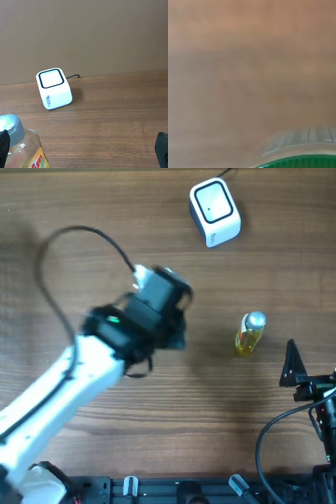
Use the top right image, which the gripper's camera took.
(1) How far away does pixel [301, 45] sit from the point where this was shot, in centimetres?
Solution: The camera is 24.3 centimetres from pixel [301, 45].
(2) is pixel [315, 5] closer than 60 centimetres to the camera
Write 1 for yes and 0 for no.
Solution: 1
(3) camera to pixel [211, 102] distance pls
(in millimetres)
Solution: About 241 millimetres.
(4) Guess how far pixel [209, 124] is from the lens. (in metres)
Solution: 0.240 metres.
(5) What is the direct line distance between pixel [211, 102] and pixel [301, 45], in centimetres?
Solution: ~7.1 centimetres
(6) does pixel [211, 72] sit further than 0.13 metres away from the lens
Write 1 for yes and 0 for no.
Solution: 1
